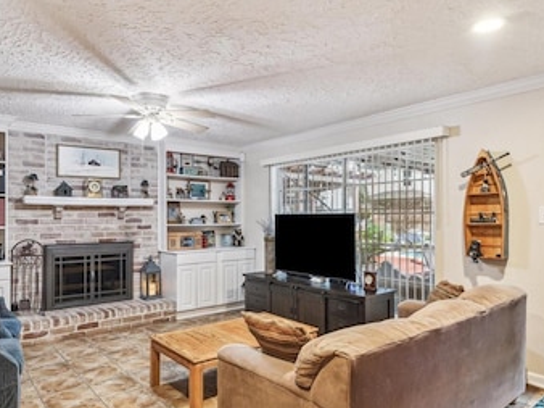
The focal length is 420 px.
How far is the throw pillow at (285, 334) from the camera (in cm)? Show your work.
Endpoints: (243, 313), (318, 336)
Physical size ≈ 37.7 cm
Size in pixels = √((318 - 243)² + (336 - 313)²) = 78 px
Depth = focal length × physical size / size in pixels = 420 × 37.7 / 78 = 203.0 cm
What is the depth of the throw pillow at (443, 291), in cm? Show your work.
Endpoints: (427, 297), (465, 290)
Physical size ≈ 26.4 cm
Size in pixels = √((465 - 427)² + (297 - 290)²) = 39 px
Depth = focal length × physical size / size in pixels = 420 × 26.4 / 39 = 284.3 cm
